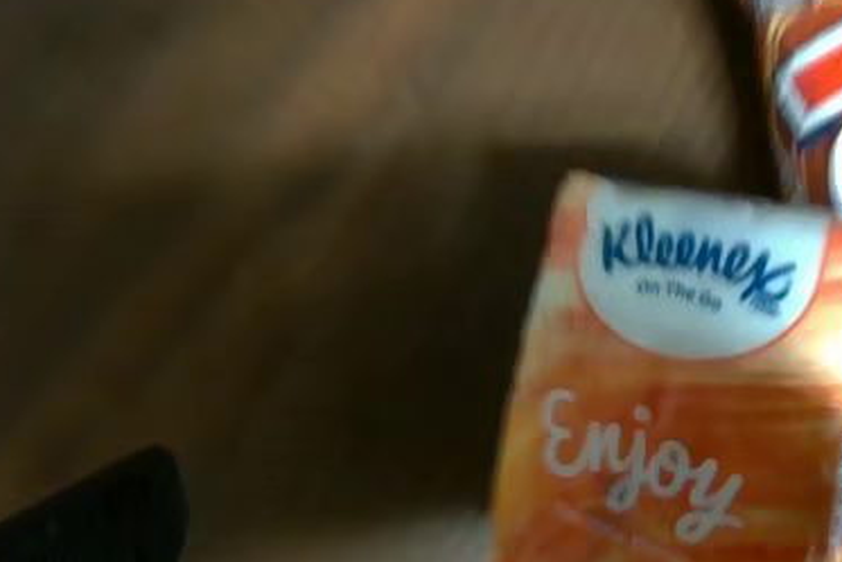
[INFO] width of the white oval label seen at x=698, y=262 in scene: 2 centimetres
